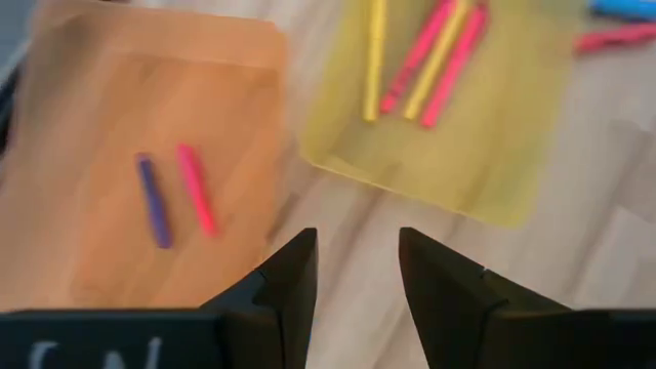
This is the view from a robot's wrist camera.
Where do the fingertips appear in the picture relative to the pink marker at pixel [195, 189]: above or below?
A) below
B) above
A)
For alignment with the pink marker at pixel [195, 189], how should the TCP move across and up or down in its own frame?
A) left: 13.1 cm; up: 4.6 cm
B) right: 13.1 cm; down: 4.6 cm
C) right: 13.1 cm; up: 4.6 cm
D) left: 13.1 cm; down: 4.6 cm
D)
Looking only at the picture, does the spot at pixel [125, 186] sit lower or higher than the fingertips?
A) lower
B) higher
B)
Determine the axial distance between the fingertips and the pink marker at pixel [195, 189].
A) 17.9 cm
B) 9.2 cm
A)
